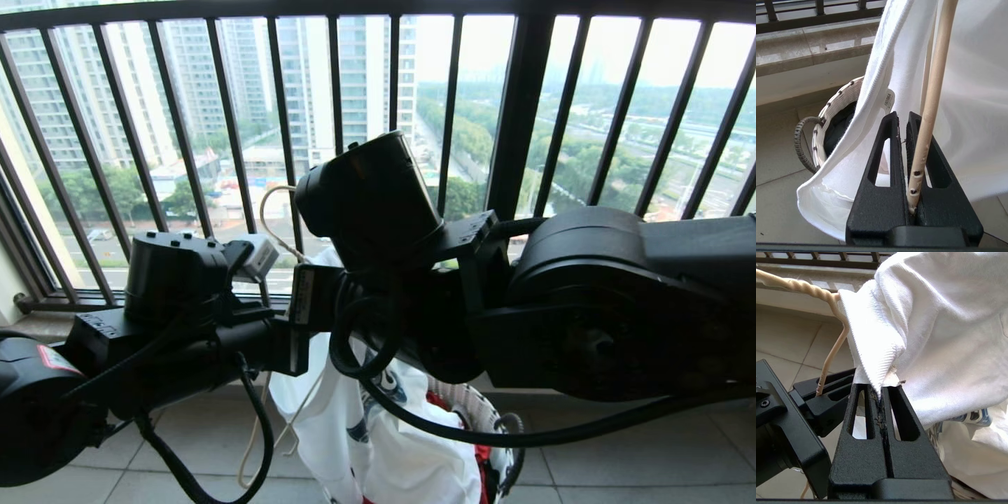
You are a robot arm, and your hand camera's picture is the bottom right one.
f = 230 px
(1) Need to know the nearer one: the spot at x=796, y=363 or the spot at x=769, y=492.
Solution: The spot at x=769, y=492
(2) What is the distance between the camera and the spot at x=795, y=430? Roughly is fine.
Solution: 12 cm
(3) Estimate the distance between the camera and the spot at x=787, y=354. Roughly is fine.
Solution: 116 cm
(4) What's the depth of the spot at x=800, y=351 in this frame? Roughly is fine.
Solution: 114 cm
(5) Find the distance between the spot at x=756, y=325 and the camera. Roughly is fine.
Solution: 130 cm
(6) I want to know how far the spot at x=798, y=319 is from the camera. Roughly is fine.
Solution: 123 cm
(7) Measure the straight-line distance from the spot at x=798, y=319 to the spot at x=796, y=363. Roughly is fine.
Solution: 28 cm
